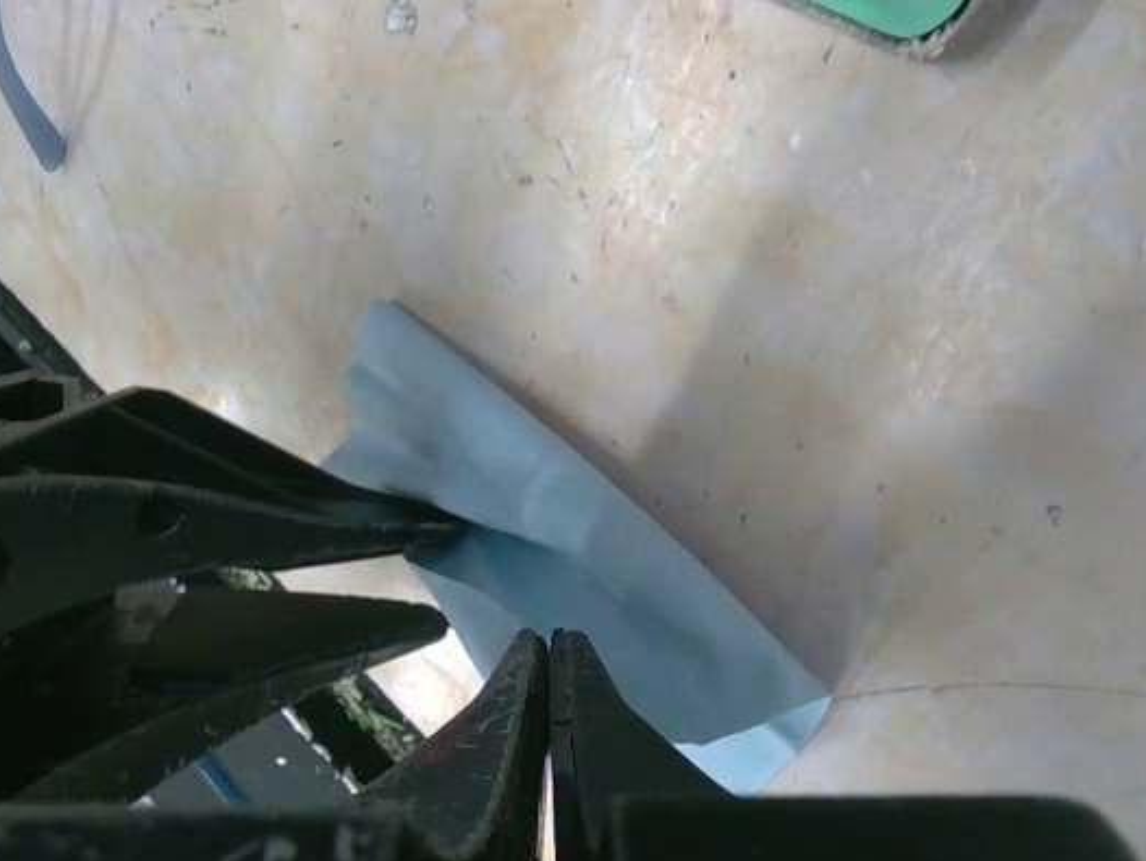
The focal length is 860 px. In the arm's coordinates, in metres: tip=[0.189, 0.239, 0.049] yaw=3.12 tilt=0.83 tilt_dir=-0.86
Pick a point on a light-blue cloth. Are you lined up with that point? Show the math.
Light-blue cloth: pixel (565, 554)
Where the gripper would land if lowered straight down: (653, 591)
Offset right in the image ~ -0.022 m
Offset up in the image ~ 0.004 m
Image right, in the arm's axes = (cos(yaw), sin(yaw)) = (cos(3.12), sin(3.12)) = (-1.000, 0.022)
Image up, in the arm's axes = (-sin(yaw), cos(yaw)) = (-0.022, -1.000)
Move = offset right * image right + offset up * image up = -0.022 * (-1.000, 0.022) + 0.004 * (-0.022, -1.000) = (0.022, -0.004) m
New position = tip + move = (0.189, 0.239) + (0.022, -0.004) = (0.211, 0.235) m
Length of the move = sqrt(0.022**2 + (-0.004)**2) = 0.022 m
Lined up (within 0.02 m)? 0.022 >= 0.02, so no
